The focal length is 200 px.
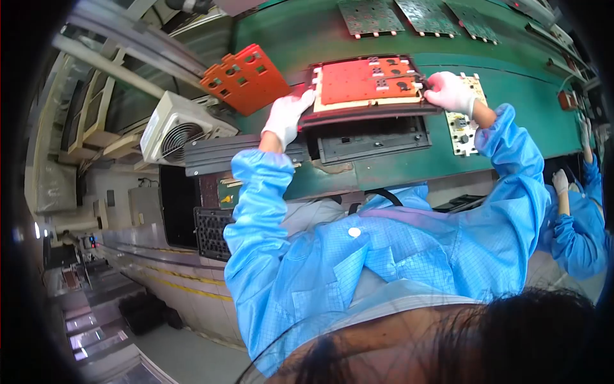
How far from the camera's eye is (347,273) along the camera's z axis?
22.4 cm

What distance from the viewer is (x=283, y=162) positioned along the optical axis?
34.7 cm

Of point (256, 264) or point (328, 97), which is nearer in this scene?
point (256, 264)

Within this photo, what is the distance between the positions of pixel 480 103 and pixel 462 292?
0.285m

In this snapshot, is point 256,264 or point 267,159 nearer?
point 256,264

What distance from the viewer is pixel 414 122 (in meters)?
0.415

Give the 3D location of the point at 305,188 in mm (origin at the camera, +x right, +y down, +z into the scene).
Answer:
(-28, 4, 488)

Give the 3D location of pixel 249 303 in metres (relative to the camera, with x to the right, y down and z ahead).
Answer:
(-0.090, 0.156, 0.217)

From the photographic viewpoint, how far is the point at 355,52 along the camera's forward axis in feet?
1.427

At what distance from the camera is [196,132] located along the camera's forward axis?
0.385m

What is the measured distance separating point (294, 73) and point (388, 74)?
26.5cm

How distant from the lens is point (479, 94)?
1.179 feet

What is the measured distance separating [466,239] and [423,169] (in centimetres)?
24.9

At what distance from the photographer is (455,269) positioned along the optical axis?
0.173 meters

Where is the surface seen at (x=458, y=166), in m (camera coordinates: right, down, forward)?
(0.346, -0.049, 0.390)

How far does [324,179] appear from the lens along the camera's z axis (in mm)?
479

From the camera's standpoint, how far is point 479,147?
242 millimetres

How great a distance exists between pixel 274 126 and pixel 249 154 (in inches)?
2.63

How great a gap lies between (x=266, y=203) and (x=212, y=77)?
0.990 ft

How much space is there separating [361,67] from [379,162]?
229mm

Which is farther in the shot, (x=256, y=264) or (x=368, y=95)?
(x=368, y=95)
